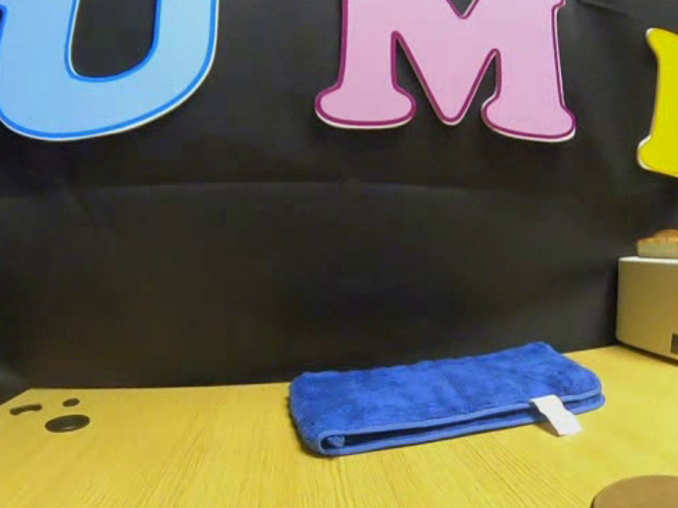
the spot at (404, 341) depth: 55 cm
the spot at (461, 498) or the spot at (603, 16) farther away: The spot at (603, 16)
direct distance the spot at (404, 341)–the spot at (603, 16): 67 cm
3D dist the spot at (411, 85) to the spot at (201, 183): 28 cm
the spot at (411, 85) camera range: 50 cm
